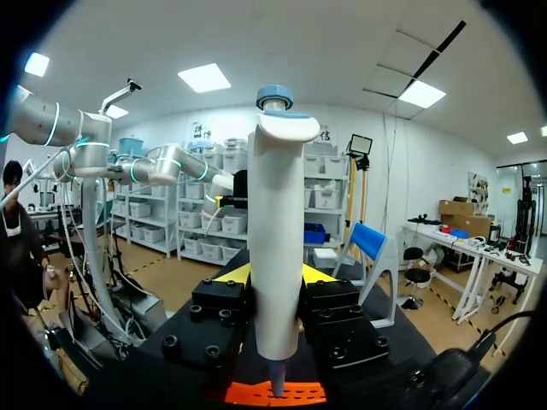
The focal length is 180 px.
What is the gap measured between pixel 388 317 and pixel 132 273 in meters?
2.579

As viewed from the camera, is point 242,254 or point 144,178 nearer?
point 144,178

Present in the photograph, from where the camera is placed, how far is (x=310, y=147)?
2.642 m

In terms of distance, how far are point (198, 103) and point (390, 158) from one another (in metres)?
3.425

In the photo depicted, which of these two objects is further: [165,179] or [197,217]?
[197,217]

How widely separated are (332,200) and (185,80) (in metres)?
2.545

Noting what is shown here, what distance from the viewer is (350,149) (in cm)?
184.2

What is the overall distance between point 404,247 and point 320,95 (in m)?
2.843

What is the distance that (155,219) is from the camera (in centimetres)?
263.5

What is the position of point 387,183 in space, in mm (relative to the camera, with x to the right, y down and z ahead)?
(1775, -259, 2508)

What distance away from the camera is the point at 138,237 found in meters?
2.562

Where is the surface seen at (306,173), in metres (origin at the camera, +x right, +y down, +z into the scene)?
(0.356, -0.311, 2.168)

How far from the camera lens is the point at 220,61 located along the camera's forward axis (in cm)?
159.9

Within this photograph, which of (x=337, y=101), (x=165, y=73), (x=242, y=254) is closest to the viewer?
(x=242, y=254)

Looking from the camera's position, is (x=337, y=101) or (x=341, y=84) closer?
(x=341, y=84)

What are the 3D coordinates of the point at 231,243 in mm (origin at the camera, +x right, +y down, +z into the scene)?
(-684, 649, 2572)

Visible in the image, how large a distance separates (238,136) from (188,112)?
1.273m

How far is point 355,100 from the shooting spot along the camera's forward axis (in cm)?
230.6

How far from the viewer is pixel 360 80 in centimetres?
178.0

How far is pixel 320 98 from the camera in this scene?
2.454 metres

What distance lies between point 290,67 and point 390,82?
1309mm

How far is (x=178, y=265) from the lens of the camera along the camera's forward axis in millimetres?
2218

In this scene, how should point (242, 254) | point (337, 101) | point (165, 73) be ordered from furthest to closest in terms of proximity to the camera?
1. point (337, 101)
2. point (165, 73)
3. point (242, 254)
